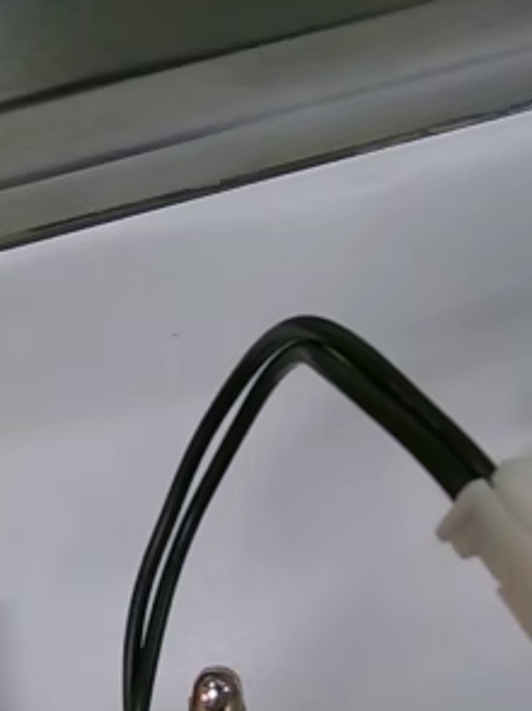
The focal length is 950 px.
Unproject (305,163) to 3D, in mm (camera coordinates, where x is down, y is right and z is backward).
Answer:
(-25, 5, -131)

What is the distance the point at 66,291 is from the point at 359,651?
6.8 centimetres

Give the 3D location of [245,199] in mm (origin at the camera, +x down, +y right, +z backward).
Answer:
(-20, -3, -131)

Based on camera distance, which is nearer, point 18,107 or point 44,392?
point 18,107

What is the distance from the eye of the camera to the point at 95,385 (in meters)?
0.13

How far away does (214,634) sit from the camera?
136 millimetres

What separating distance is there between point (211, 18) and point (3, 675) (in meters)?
0.09

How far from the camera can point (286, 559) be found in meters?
0.14

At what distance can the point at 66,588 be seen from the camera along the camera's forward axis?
132 mm

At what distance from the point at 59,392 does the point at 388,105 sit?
57 millimetres

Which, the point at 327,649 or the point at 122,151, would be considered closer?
the point at 122,151

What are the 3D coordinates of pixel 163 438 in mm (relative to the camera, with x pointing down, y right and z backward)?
(12, -14, -132)

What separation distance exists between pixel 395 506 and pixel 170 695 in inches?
1.71

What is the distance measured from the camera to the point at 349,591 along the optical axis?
0.14 m

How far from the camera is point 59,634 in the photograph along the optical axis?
0.13 meters

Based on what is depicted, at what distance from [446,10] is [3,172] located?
0.05 metres

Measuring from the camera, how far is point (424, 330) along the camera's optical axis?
13.6 centimetres

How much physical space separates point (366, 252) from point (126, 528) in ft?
0.17

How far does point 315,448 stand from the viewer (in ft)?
0.44

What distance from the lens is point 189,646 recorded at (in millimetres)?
135
